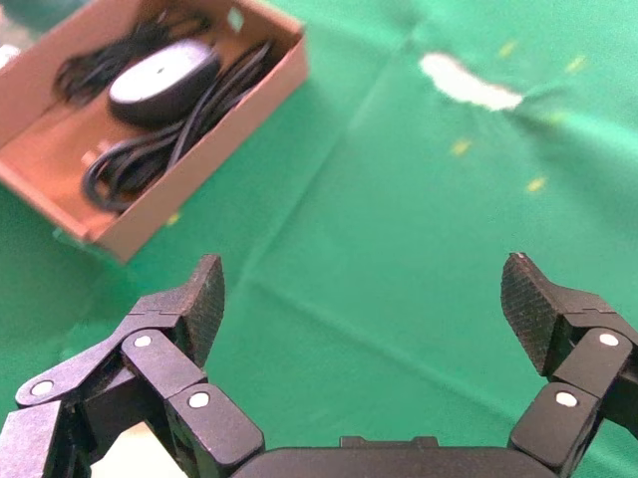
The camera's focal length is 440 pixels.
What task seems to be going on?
The gripper is open over a green cloth, perhaps about to pick something up or having just put something in the box.
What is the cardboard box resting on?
The cardboard box is on the green cloth.
Are the camera and pixel (378, 358) more than 200mm apart? Answer yes or no.
yes
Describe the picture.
An open black gripper is over a wrinkled green cloth with a hole in it, near an open cardboard box holding black cables and a rounded black and white object like a mouse.
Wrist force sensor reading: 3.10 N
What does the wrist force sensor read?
3.10 N
Estimate how far the box near (177, 174) lies from pixel (378, 358) in the physical scene. Report lengths in mm. Use a full sentence.
The 3D distance between pixel (378, 358) and the box near (177, 174) comes to 201mm.
